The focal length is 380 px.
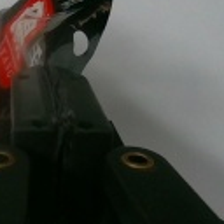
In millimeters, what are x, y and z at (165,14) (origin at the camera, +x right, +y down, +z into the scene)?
(33, -63, 259)

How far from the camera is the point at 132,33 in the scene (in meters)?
0.25

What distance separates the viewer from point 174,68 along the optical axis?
0.803 feet

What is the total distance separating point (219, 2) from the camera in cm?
26.3

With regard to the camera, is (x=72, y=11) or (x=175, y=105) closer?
(x=72, y=11)

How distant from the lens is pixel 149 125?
0.23 metres

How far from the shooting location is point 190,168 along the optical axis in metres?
0.22

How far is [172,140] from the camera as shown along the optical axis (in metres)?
0.23

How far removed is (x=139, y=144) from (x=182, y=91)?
0.04 m

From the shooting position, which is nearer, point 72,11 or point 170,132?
point 72,11

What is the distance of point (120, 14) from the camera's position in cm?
25.7

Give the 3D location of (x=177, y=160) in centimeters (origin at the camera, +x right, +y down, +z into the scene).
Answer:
(3.3, 2.6, 22.5)

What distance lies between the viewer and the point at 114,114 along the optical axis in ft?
0.76

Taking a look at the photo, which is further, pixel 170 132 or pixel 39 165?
pixel 170 132

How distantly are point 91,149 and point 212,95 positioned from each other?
16.9cm

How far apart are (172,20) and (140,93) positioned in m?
0.06

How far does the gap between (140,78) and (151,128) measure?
3.2cm
